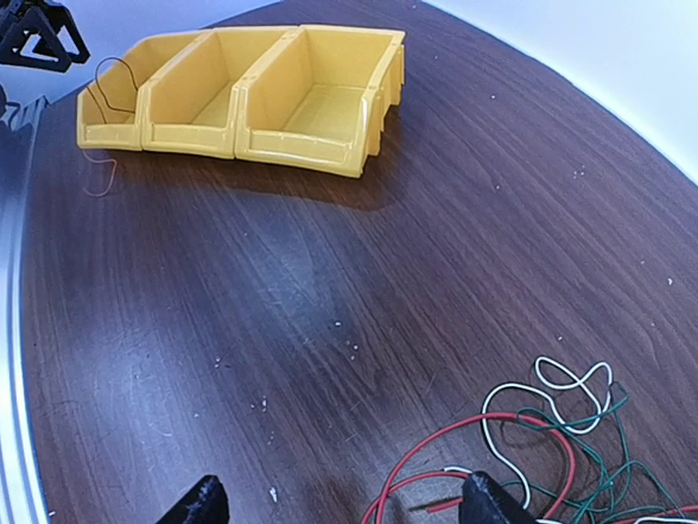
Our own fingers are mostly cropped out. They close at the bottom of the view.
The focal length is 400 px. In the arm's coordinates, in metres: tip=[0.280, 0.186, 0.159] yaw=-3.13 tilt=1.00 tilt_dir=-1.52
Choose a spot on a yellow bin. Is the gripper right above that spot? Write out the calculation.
Yellow bin: at (317, 95)
Going straight down, the gripper lands at: (363, 510)
Error right in the picture ≈ -0.031 m
Error up in the picture ≈ 0.412 m
Picture right, in the arm's axes = (cos(yaw), sin(yaw)) = (cos(-3.13), sin(-3.13)) = (-1.000, -0.012)
Picture up, in the arm's axes = (-sin(yaw), cos(yaw)) = (0.012, -1.000)
Move = error right · picture right + error up · picture up = -0.031 · (-1.000, -0.012) + 0.412 · (0.012, -1.000) = (0.036, -0.412) m
Goal = tip + move = (0.280, 0.186) + (0.036, -0.412) = (0.316, -0.226) m
Length of the move = √(0.036² + (-0.412)²) = 0.414 m
Lined up (within 0.02 m)? 0.414 ≥ 0.02, so no
